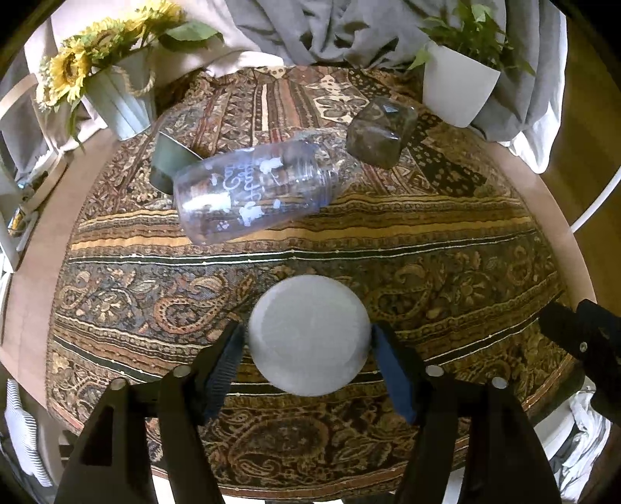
Q1. Give a pixel on a green cup, and its distance along the optical axis in centimeters. Not visible? Then just say "unknown".
A1. 171,159, 20 centimeters

Q2. Does the photo show a white plant pot? Yes or no?
A2. Yes.

Q3. is there a patterned cloth here
Yes or no?
A3. Yes.

Q4. Verify: the spot at pixel 345,306 has smaller depth from the camera than the spot at pixel 150,356. Yes or no?
A4. Yes.

